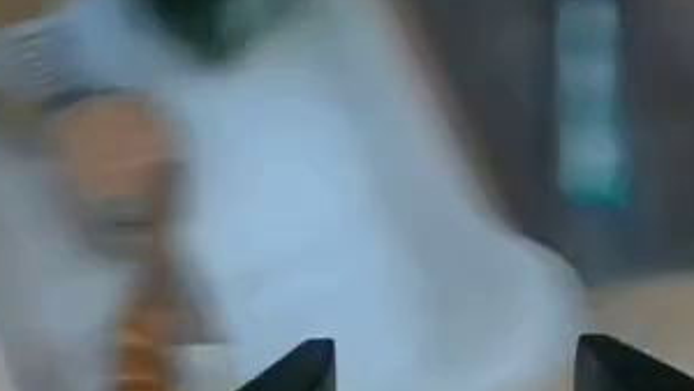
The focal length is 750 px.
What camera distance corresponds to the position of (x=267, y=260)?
0.260 metres

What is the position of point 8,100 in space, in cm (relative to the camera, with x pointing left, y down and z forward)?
(9.2, -2.6, 20.9)

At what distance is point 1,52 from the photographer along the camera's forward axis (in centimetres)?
18.3

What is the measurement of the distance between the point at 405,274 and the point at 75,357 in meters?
0.114

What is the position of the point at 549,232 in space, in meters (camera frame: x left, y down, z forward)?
(-0.079, 0.014, 0.288)

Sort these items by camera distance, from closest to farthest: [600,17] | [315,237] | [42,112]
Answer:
[42,112], [315,237], [600,17]

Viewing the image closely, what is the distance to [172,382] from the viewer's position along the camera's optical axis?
0.241 meters

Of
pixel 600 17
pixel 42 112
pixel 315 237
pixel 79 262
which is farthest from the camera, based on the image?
pixel 600 17

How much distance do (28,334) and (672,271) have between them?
0.241m

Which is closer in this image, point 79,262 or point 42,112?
point 42,112

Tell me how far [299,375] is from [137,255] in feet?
0.544

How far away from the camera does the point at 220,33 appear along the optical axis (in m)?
0.246

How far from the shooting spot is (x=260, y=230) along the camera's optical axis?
26.3 cm

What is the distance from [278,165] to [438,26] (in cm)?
9.1

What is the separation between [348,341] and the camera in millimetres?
259

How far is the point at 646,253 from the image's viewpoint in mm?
299

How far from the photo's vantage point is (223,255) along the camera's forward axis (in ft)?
0.843

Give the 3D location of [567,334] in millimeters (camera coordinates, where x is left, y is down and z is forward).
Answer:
(-84, 53, 280)

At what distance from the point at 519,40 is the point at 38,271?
20.5 centimetres

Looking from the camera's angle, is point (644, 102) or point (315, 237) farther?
point (644, 102)

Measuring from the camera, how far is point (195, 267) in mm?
253

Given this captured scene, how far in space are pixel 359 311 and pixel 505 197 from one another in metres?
0.075
